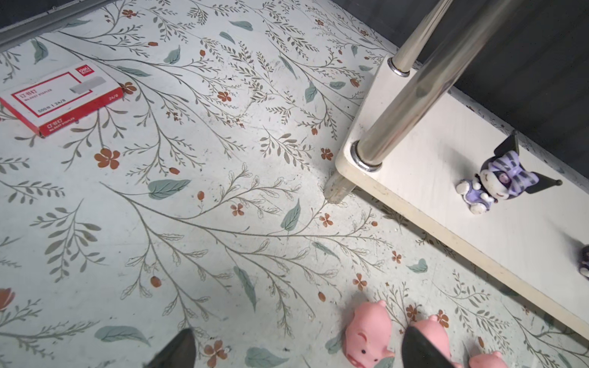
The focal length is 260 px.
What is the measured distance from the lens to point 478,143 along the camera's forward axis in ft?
0.976

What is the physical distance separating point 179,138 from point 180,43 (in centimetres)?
12.6

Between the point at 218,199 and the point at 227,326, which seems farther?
the point at 218,199

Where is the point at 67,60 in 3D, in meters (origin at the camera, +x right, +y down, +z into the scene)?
(-0.205, -0.104, 0.241)

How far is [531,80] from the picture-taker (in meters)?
0.479

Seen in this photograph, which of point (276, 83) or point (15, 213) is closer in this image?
point (15, 213)

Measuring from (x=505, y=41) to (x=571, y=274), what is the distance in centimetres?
40.1

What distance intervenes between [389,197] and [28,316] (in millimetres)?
254

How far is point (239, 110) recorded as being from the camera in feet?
0.933

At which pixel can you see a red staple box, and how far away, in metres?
(59, 100), 0.209 metres

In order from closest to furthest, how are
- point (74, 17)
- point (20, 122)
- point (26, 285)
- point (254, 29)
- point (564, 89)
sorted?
point (26, 285), point (20, 122), point (74, 17), point (254, 29), point (564, 89)

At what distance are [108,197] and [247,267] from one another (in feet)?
0.384

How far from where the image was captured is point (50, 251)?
0.556 ft

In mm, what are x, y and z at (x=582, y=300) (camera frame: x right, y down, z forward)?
(267, 101, 228)

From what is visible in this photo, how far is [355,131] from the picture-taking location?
23.1cm

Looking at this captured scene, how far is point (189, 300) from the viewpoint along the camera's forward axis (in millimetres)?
182

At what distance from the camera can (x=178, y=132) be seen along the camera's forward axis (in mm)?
245

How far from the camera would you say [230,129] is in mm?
268
